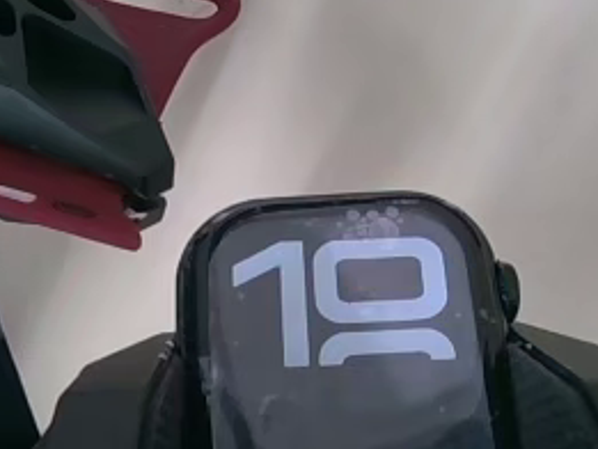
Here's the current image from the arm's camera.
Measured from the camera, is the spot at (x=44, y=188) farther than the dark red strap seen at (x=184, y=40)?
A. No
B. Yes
A
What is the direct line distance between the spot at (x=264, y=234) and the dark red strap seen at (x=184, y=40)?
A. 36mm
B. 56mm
B
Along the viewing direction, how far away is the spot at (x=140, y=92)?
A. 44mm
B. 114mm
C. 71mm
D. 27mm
B
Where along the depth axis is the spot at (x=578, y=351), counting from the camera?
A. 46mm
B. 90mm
B
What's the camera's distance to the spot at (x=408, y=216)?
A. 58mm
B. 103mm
B
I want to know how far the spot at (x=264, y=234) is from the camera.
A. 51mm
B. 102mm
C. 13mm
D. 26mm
B
